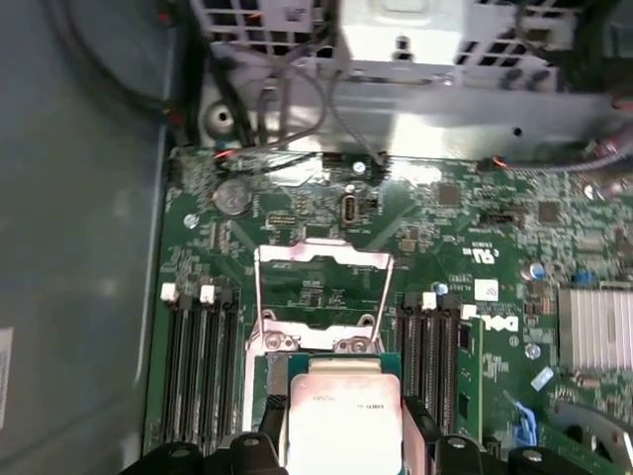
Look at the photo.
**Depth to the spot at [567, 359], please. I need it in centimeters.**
About 20.8 cm from the camera.

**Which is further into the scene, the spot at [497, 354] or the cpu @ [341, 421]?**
The spot at [497, 354] sits farther back.

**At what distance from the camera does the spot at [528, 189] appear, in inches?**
Estimated at 8.9 in.

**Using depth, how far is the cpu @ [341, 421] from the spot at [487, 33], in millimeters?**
It's about 207 mm.

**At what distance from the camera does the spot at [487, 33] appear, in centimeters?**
Looks like 20.9 cm.

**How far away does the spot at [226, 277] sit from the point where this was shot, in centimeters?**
Close to 22.0 cm.

